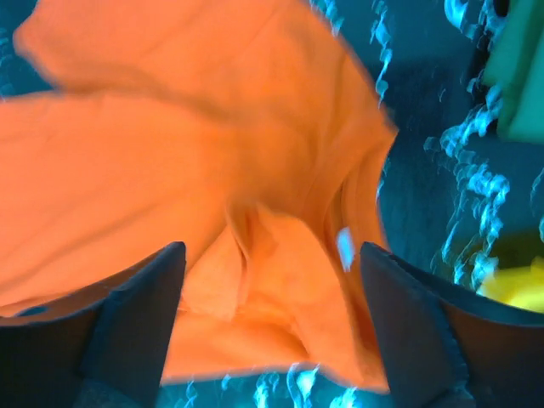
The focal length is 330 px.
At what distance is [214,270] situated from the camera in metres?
0.292

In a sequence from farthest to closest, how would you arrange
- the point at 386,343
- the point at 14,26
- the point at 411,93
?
1. the point at 14,26
2. the point at 411,93
3. the point at 386,343

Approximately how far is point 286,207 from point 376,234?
0.079m

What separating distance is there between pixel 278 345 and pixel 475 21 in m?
0.306

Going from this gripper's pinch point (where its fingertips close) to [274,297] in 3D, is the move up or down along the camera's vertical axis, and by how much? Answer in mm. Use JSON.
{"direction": "down", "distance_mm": 59}

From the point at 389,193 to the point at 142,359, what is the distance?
0.740ft

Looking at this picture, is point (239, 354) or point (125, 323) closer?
point (125, 323)

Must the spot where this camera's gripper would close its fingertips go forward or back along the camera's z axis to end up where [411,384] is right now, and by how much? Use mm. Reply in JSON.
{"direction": "back", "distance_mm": 53}

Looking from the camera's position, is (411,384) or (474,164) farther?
(474,164)

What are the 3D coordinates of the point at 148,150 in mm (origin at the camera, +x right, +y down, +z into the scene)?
(-110, -50, 286)

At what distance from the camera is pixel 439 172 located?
0.869ft

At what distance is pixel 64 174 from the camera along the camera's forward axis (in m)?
0.298

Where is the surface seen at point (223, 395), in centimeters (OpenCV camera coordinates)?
(-5.1, 18.8, 33.0)

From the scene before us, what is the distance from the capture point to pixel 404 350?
0.101 metres

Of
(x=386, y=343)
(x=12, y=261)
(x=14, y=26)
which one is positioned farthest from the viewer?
(x=12, y=261)

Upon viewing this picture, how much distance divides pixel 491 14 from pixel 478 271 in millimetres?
197

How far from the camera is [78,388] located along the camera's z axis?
0.231 ft

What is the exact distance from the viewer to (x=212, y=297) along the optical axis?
0.287 meters

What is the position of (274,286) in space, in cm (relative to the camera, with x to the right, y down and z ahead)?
(0.0, 6.8, 29.1)

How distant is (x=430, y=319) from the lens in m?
0.084

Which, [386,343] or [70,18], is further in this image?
[70,18]

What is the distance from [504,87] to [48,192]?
383mm

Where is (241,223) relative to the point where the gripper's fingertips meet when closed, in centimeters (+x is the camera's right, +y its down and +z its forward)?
(-2.7, -0.5, 14.0)

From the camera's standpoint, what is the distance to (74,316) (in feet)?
0.229

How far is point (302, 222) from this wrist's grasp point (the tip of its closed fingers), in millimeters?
126

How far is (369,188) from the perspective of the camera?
27.0 cm

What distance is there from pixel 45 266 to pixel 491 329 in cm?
36.8
